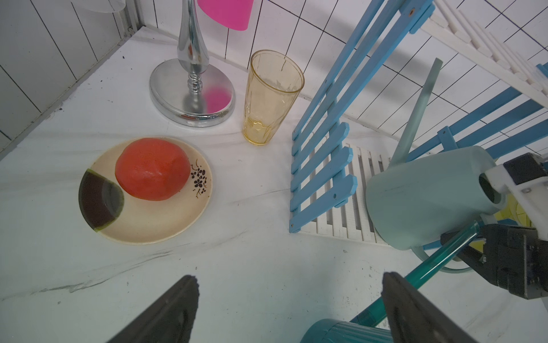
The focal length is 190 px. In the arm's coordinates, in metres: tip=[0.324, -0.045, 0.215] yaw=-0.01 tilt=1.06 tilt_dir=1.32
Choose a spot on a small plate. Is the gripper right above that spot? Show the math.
Small plate: at (130, 219)
Spot straight below the gripper: (222, 289)
Error right in the picture ≈ -0.128 m
Error up in the picture ≈ 0.073 m
Picture right, in the arm's axes = (cos(yaw), sin(yaw)) = (cos(-0.01), sin(-0.01)) = (1.000, -0.010)
Picture up, in the arm's axes = (-sin(yaw), cos(yaw)) = (0.010, 1.000)
Move = error right × picture right + error up × picture up = -0.128 × (1.000, -0.010) + 0.073 × (0.010, 1.000) = (-0.127, 0.074) m
Goal = tip + move = (0.324, -0.045) + (-0.127, 0.074) = (0.197, 0.029) m
Length of the move = √((-0.127)² + 0.074²) = 0.147 m
Lined up (within 0.02 m)? 0.147 ≥ 0.02, so no
